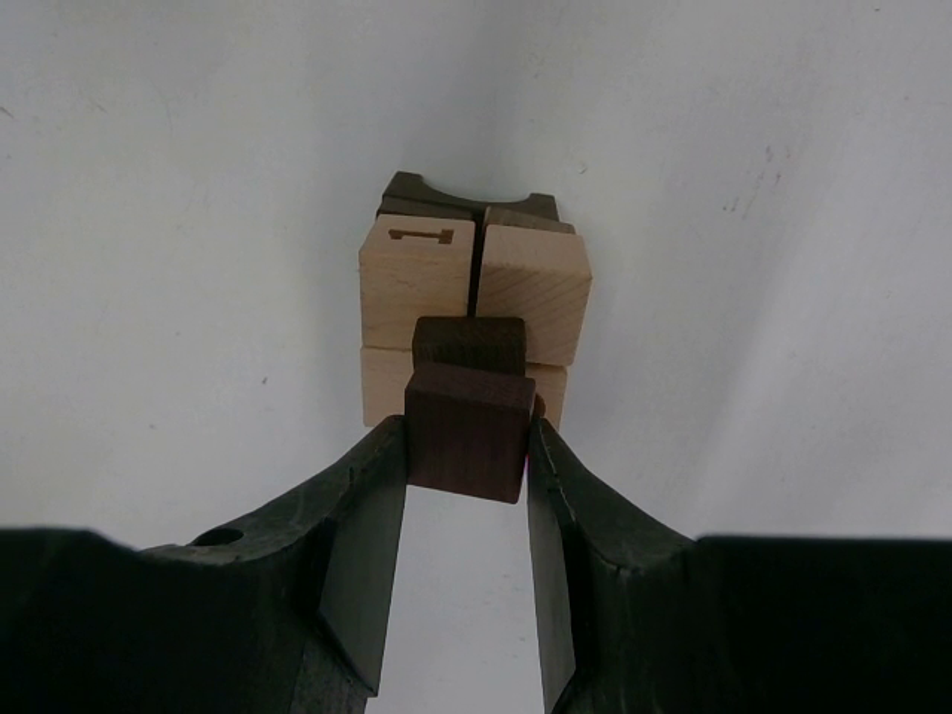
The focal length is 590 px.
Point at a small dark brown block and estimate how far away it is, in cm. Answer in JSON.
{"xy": [467, 415], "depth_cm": 13.5}
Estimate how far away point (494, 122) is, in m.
0.20
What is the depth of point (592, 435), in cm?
27.9
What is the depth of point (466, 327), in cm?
15.8
